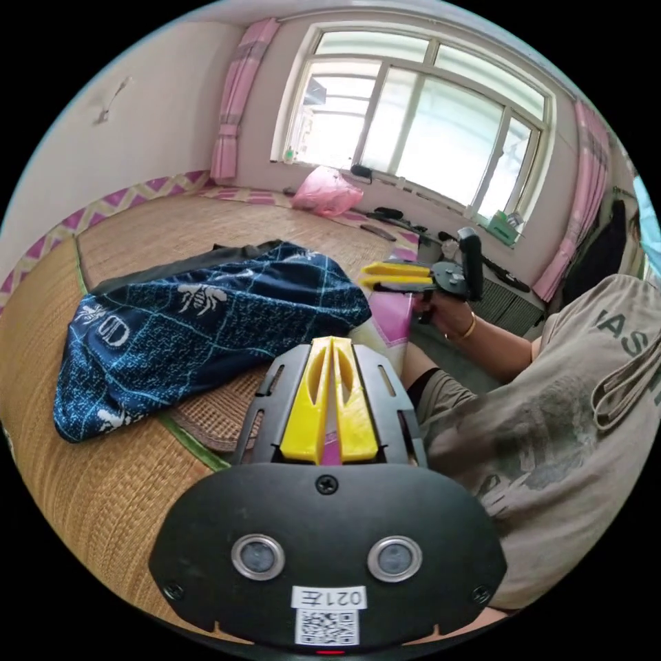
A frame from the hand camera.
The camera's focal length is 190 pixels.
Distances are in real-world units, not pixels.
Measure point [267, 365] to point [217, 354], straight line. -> 6.3cm
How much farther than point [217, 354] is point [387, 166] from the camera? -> 83.8cm
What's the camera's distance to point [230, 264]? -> 32.3cm
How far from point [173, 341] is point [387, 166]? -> 160.7cm
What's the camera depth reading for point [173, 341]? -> 17.9cm
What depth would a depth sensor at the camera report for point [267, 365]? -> 22.4cm
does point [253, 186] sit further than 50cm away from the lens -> yes
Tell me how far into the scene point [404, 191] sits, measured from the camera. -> 98.9cm
